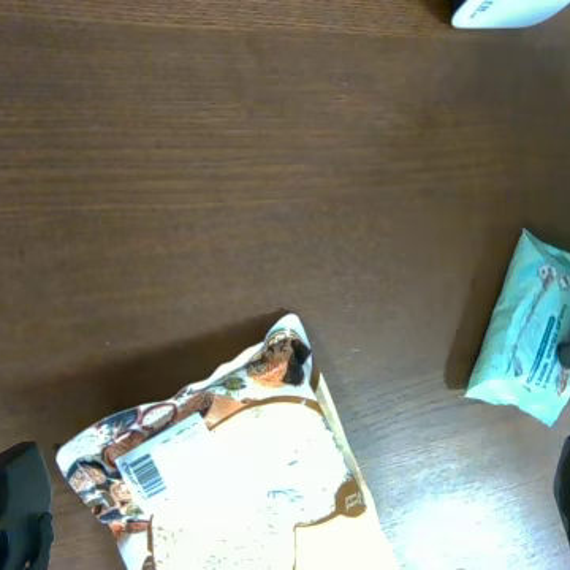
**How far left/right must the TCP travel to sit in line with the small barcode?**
0.084 metres left.

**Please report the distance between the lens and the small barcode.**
0.270 metres.

